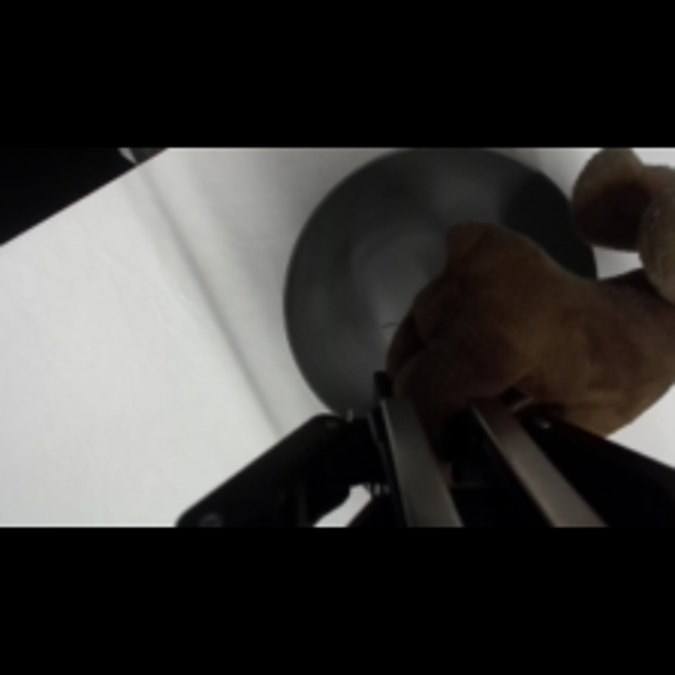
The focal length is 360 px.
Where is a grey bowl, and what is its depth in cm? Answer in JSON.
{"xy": [360, 263], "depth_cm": 25.3}
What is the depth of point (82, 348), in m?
0.285
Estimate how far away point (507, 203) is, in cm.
21.6
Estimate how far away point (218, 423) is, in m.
0.293
